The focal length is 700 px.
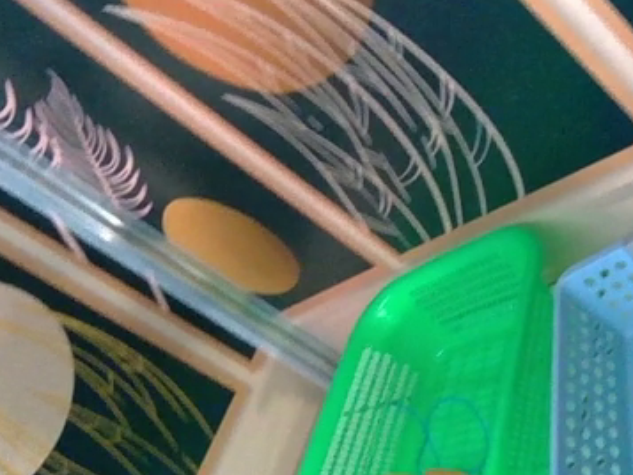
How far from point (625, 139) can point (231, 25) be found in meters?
0.326

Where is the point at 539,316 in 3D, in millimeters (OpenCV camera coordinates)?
(179, 63, 542)

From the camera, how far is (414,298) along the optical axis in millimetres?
743

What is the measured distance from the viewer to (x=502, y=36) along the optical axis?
0.489 meters

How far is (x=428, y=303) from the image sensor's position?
740mm

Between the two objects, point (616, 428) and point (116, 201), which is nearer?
point (616, 428)

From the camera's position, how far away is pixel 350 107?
603 mm

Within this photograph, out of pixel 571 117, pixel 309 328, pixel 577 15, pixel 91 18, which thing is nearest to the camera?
pixel 577 15

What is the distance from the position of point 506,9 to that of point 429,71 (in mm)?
85

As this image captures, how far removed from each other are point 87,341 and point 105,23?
38.1 centimetres

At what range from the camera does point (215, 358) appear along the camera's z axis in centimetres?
92.1

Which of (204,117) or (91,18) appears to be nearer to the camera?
(91,18)

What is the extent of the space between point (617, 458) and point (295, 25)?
0.404 meters

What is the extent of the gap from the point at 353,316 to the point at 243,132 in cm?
31.1

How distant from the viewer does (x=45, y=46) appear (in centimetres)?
69.1

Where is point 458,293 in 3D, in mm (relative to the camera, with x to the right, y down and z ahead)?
(146, 57, 706)

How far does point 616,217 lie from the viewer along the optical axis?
584 millimetres

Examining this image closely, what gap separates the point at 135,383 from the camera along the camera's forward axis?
86.1 cm

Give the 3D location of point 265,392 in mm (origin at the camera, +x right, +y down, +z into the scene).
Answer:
(-66, 207, 943)

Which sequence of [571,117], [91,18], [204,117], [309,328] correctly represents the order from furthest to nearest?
[309,328]
[204,117]
[91,18]
[571,117]

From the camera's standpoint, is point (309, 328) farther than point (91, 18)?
Yes

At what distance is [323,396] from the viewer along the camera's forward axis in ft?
3.240

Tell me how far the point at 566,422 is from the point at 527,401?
1.76 inches
